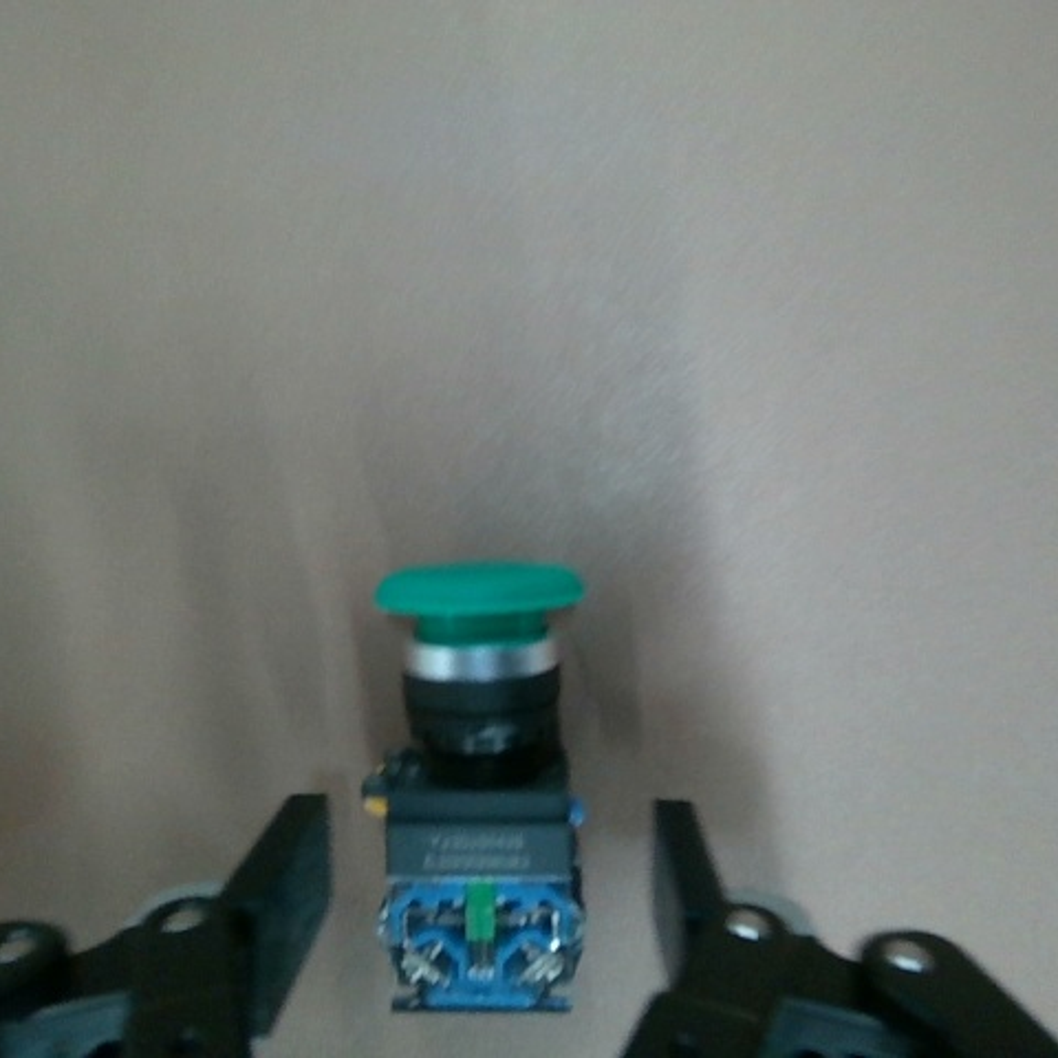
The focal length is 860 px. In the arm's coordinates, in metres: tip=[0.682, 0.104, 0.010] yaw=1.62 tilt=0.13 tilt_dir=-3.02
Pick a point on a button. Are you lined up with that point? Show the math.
Button: at (477, 829)
Going straight down, the gripper lands at: (495, 842)
Offset right in the image ≈ -0.003 m
Offset up in the image ≈ 0.007 m
Image right, in the arm's axes = (cos(yaw), sin(yaw)) = (cos(1.62), sin(1.62)) = (-0.049, 0.999)
Image up, in the arm's axes = (-sin(yaw), cos(yaw)) = (-0.999, -0.049)
Move = offset right × image right + offset up × image up = -0.003 × (-0.049, 0.999) + 0.007 × (-0.999, -0.049) = (-0.007, -0.003) m
Goal = tip + move = (0.682, 0.104) + (-0.007, -0.003) = (0.675, 0.101) m
Length of the move = √((-0.007)² + (-0.003)²) = 0.008 m
Lined up (within 0.02 m)? 0.008 < 0.02, so yes
